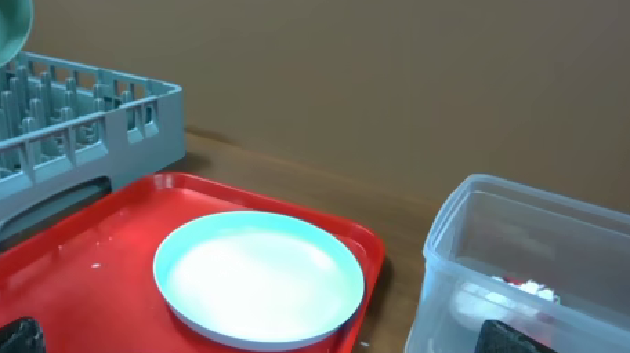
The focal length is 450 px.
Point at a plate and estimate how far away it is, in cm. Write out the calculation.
Position in the image: (259, 276)
Edges: (155, 264), (361, 298)
Size in the image = sqrt((361 - 155)^2 + (298 - 264)^2) = 209 px
True size: about 18.0 cm
Distance = focal length * true size / size in the image = 450 * 18.0 / 209 = 38.8 cm
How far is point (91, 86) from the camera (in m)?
0.72
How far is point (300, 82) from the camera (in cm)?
63.4
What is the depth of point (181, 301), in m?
0.37
